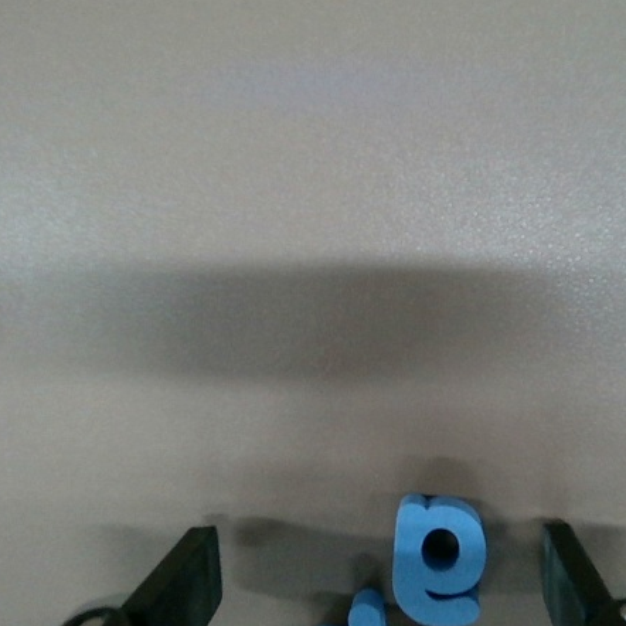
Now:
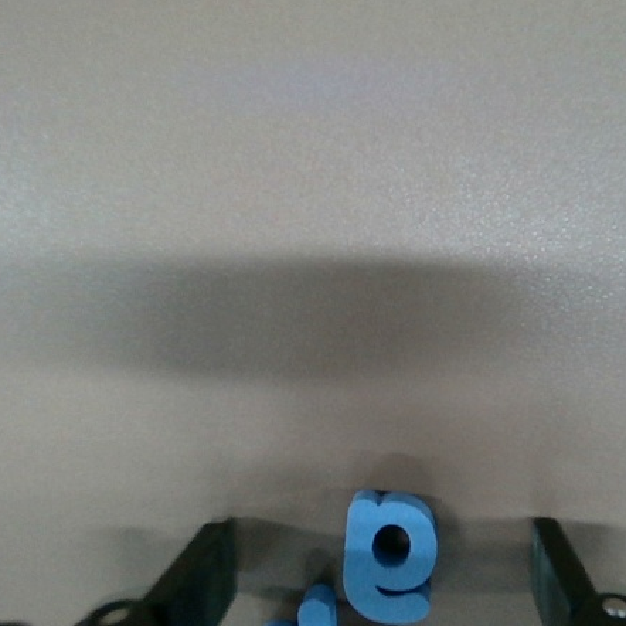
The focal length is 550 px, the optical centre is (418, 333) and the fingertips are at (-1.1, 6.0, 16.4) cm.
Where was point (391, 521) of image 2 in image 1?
[440, 525]
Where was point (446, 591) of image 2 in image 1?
[495, 594]
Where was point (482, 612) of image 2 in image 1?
[531, 616]
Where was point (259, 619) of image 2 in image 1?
[309, 624]
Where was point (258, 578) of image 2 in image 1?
[306, 583]
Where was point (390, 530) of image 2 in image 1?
[438, 534]
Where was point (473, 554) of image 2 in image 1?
[520, 557]
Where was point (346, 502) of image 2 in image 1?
[393, 506]
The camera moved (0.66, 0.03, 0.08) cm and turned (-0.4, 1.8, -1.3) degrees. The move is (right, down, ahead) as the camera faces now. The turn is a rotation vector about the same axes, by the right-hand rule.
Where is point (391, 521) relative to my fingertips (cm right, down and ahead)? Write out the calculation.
Match in image 1: (440, 525)
Lens distortion: small
Corrected for the turn = (440, 525) rotated by (0.4, -1.8, 1.3) degrees = (418, 521)
Shift in x = 418 − 391 = 27 px
Pixels from centre = 418 − 418 = 0 px
Depth = (focal length × move right − pixels from centre × move ahead) / shift = (550 × 0.66 − 0 × 0.08) / 27 = (363 − 0) / 27 = 363 / 27 = 13.4 cm
Right of the camera = (x − centre x) × depth / focal length = (391 − 418) × 13.4 / 550 = -0.7 cm
Down from the camera = (y − centre y) × depth / focal length = (521 − 333) × 13.4 / 550 = 4.6 cm
Offset = (right, down, depth) − fingertips = (-0.7, 4.6, 13.4) − (-1.1, 6.0, 16.4) = (0.4, -1.4, -3.0) cm
Between the fingers? maybe
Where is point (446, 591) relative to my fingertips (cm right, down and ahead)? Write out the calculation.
Match in image 1: (495, 594)
Lens distortion: small
Corrected for the turn = (495, 594) rotated by (0.4, -1.8, 1.3) degrees = (471, 590)
Shift in x = 471 − 446 = 25 px
Pixels from centre = 471 − 418 = 53 px
Depth = (focal length × move right − pixels from centre × move ahead) / shift = (550 × 0.66 − 53 × 0.08) / 25 = (363 − 4.24) / 25 = 358.76 / 25 = 14.4 cm
Right of the camera = (x − centre x) × depth / focal length = (446 − 418) × 14.4 / 550 = 0.7 cm
Down from the camera = (y − centre y) × depth / focal length = (591 − 333) × 14.4 / 550 = 6.8 cm
Offset = (right, down, depth) − fingertips = (0.7, 6.8, 14.4) − (-1.1, 6.0, 16.4) = (1.8, 0.8, -2.0) cm
Between the fingers? yes
